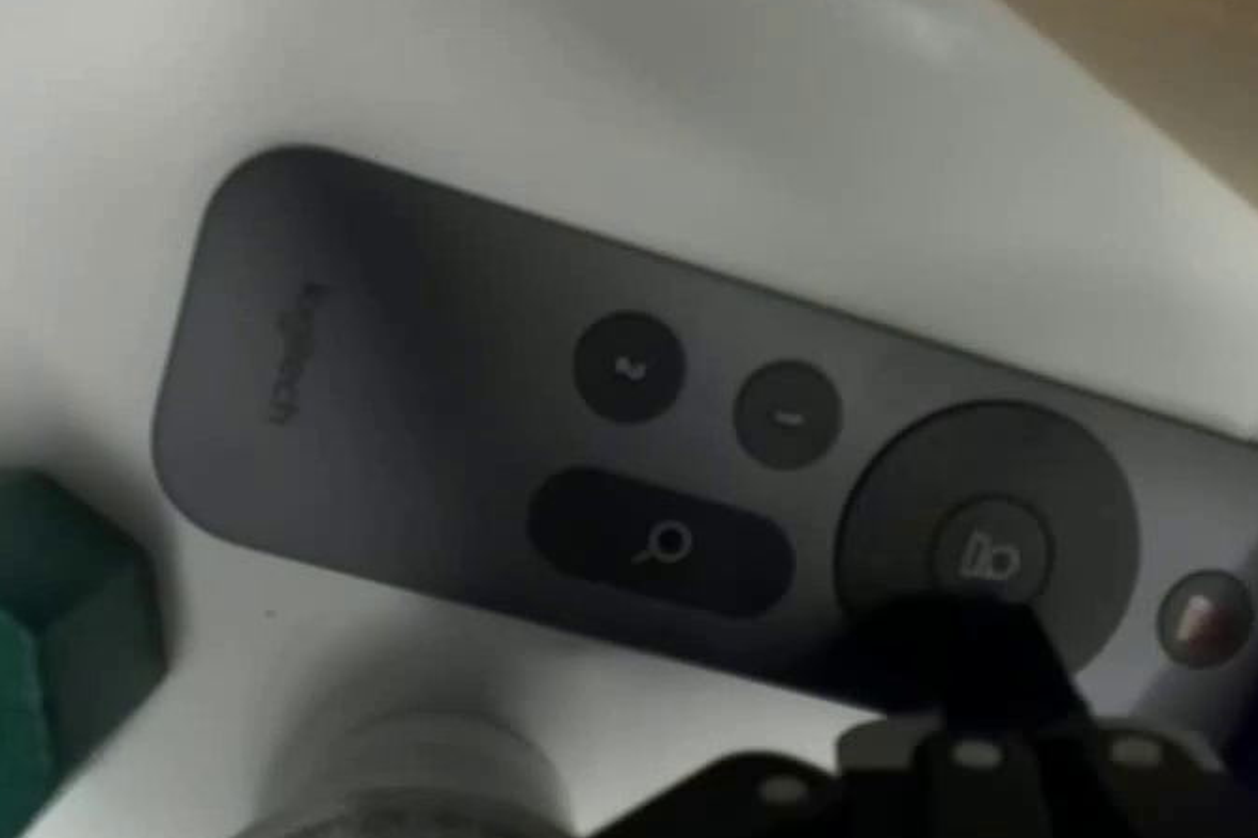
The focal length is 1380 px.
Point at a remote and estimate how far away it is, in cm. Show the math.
Position in the image: (707, 441)
Edges: (682, 660), (779, 292)
Apparent span = sqrt((779 - 682)**2 + (660 - 292)**2) = 381 px
Physical span ~ 4.7 cm
Depth = focal length * physical span / apparent span = 1380 * 4.7 / 381 = 17.0 cm
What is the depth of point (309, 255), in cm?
15.8
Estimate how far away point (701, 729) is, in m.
0.180
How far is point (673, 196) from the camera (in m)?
0.166
